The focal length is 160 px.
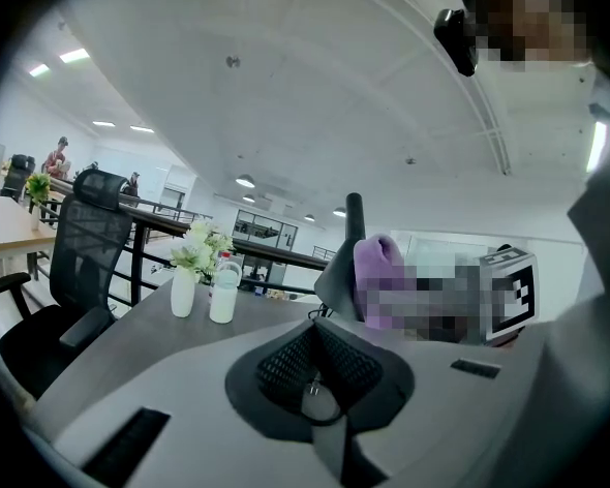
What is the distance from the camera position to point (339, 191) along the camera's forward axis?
16.963 feet

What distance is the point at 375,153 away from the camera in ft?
10.016

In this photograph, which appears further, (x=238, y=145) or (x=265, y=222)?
(x=265, y=222)

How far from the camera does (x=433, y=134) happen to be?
1957 millimetres

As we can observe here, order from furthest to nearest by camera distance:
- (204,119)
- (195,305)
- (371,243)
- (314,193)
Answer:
1. (314,193)
2. (204,119)
3. (195,305)
4. (371,243)

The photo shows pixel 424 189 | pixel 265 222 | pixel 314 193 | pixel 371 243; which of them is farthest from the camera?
pixel 265 222

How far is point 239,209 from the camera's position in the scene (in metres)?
6.697

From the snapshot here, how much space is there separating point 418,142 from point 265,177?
474.1cm

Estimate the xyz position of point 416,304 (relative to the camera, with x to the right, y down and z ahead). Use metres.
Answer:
(0.115, 0.065, 0.136)

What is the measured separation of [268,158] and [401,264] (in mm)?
4866

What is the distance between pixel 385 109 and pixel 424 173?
200.0cm

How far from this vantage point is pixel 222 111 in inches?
98.12

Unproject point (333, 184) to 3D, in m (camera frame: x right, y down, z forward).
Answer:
(0.917, -1.951, 4.839)

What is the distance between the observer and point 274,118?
2.718 meters

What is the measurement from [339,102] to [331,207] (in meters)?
4.561

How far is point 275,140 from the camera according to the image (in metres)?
3.391

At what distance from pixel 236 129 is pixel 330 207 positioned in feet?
15.099

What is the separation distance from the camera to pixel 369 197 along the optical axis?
494.3cm

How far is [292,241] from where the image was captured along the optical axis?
7.784 meters

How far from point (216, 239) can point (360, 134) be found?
3470mm

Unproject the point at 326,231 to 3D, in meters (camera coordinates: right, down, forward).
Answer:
(1.135, -0.695, 8.284)

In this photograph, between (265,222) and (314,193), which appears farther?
(265,222)

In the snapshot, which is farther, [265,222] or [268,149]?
[265,222]
